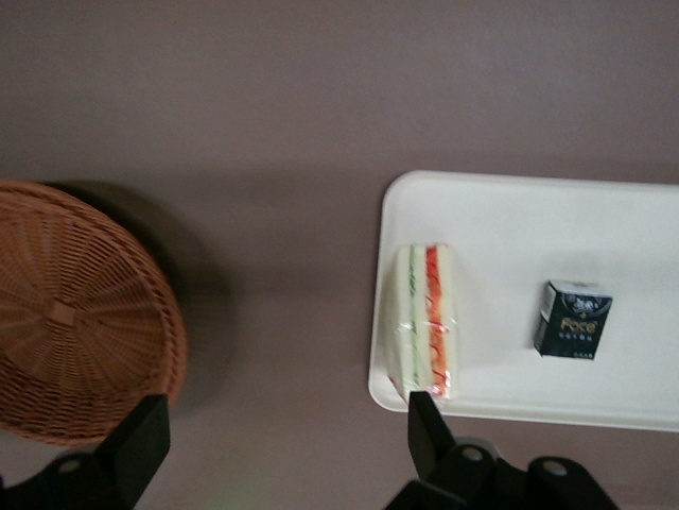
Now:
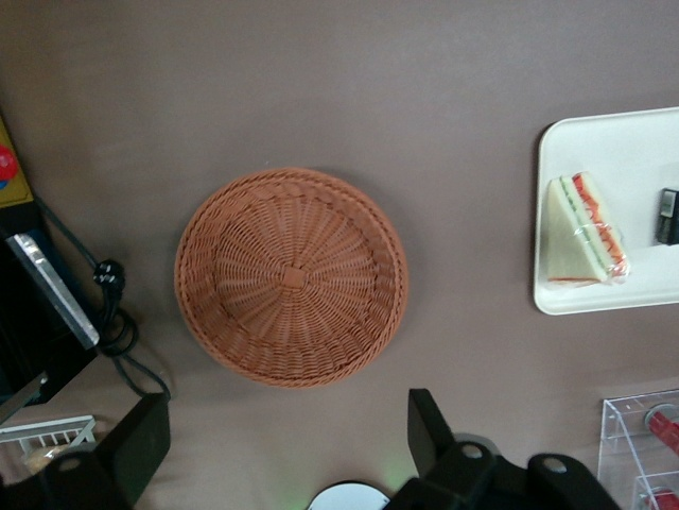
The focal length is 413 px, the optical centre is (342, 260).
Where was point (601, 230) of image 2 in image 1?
[434, 331]
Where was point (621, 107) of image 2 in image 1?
[501, 168]
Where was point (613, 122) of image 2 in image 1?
[489, 186]
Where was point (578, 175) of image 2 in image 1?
[434, 247]
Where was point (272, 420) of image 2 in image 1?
hidden
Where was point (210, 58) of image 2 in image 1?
out of view
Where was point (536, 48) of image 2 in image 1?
[390, 68]
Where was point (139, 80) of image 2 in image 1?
out of view
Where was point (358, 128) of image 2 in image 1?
[148, 139]
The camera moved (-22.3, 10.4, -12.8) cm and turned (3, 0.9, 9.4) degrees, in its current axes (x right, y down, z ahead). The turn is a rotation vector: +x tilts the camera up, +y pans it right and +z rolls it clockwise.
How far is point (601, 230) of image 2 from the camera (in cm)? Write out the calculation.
Match in image 1: (434, 331)
Lens distortion: small
Without the rotation = (434, 331) rotated by (-3, -0.9, -9.4) degrees = (440, 337)
Parallax in x = 440 - 601 = -161 px
Pixels from centre = 440 - 342 = 98 px
Depth = (focal length * move right - pixels from centre * move ahead) / parallax = (413 * (-22.3) - 98 * (-12.8)) / (-161) = (-9209.9 - (-1254.4)) / (-161) = -7955.5 / (-161) = 49.4 cm
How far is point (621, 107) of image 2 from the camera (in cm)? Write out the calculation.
Match in image 1: (501, 168)
Lens distortion: small
Without the rotation = (501, 168) rotated by (-3, -0.9, -9.4) degrees = (477, 167)
Parallax in x = 477 - 621 = -144 px
Pixels from centre = 477 - 342 = 135 px
Depth = (focal length * move right - pixels from centre * move ahead) / parallax = (413 * (-22.3) - 135 * (-12.8)) / (-144) = (-9209.9 - (-1728)) / (-144) = -7481.9 / (-144) = 52.0 cm
